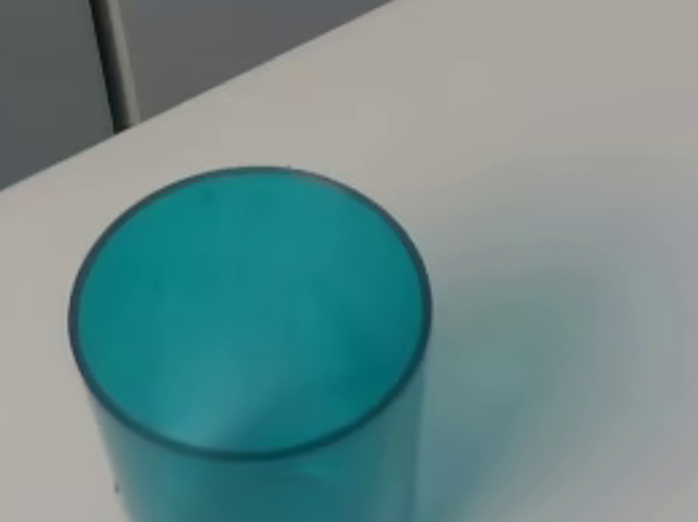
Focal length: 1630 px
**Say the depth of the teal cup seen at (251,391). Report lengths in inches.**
About 14.8 inches

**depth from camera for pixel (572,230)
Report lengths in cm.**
About 43.1 centimeters

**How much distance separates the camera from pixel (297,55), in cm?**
About 47.3 centimeters

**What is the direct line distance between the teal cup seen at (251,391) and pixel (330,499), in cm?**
About 6.2 centimeters

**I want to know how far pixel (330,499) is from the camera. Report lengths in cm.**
About 32.0 centimeters

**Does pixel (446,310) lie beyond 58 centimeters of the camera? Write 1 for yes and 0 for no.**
0

